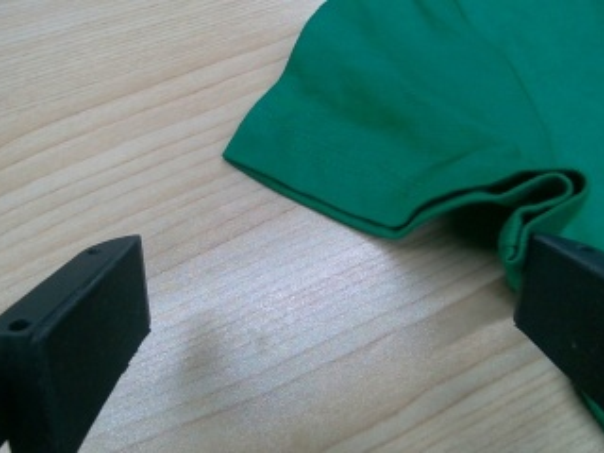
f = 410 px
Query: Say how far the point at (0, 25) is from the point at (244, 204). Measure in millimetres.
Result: Just about 145 mm.
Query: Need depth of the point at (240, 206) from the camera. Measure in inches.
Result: Roughly 5.4 in.
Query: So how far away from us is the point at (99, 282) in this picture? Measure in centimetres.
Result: Its depth is about 7.0 cm.
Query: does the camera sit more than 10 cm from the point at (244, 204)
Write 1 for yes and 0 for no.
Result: 1
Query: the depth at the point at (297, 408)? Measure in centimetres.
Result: I'd estimate 11.0 cm.
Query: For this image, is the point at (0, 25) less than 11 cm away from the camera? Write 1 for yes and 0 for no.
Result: 0
